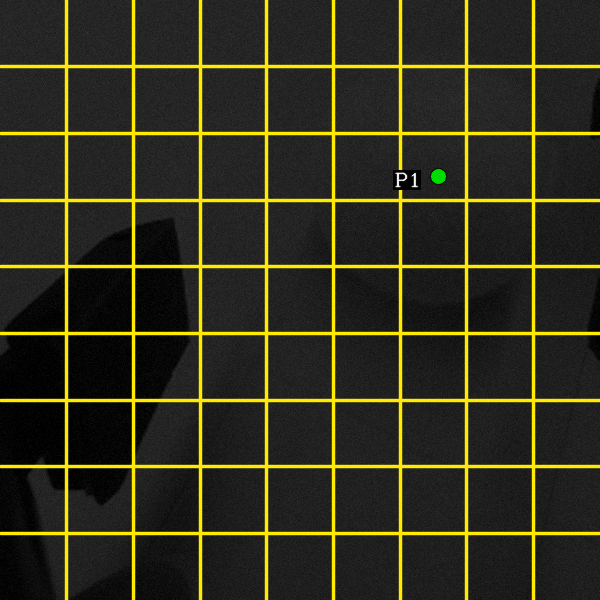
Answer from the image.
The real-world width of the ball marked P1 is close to 0.063 metres.
